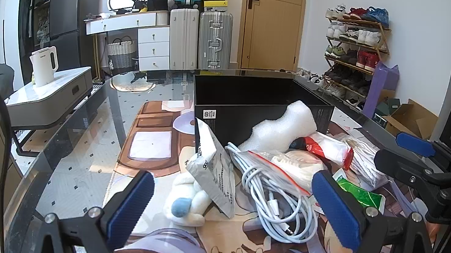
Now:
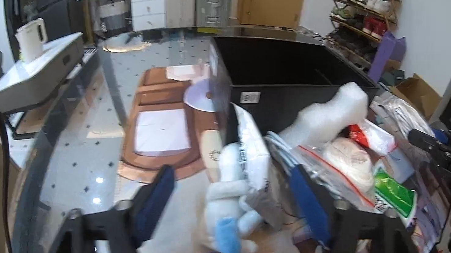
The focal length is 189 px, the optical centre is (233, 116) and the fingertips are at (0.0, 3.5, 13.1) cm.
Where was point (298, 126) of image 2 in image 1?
[252, 138]
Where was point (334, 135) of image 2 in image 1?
[284, 145]
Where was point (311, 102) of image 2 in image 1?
[263, 119]
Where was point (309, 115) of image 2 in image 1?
[259, 128]
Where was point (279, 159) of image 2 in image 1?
[237, 165]
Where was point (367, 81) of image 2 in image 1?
[322, 100]
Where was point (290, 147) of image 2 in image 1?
[239, 150]
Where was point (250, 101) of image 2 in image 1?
[210, 117]
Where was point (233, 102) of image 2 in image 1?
[197, 117]
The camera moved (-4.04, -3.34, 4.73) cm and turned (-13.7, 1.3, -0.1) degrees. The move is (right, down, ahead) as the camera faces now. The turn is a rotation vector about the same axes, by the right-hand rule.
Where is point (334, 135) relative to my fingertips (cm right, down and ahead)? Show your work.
Same point in image 1: (284, 145)
Lens distortion: too large to triangulate
Estimated depth ≈ 14.8 cm
Right of the camera ≈ 8.8 cm
Down from the camera ≈ 1.6 cm
From the fingertips = (right, down, depth) − fingertips = (8.8, 1.6, 14.8) − (0.0, 3.5, 13.1) = (8.8, -1.9, 1.7) cm
Between the fingers? no
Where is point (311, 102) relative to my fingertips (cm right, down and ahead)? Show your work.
Same point in image 1: (263, 119)
Lens distortion: too large to triangulate
Estimated depth ≈ 15.0 cm
Right of the camera ≈ 6.6 cm
Down from the camera ≈ -1.2 cm
From the fingertips = (right, down, depth) − fingertips = (6.6, -1.2, 15.0) − (0.0, 3.5, 13.1) = (6.6, -4.7, 1.9) cm
Between the fingers? no
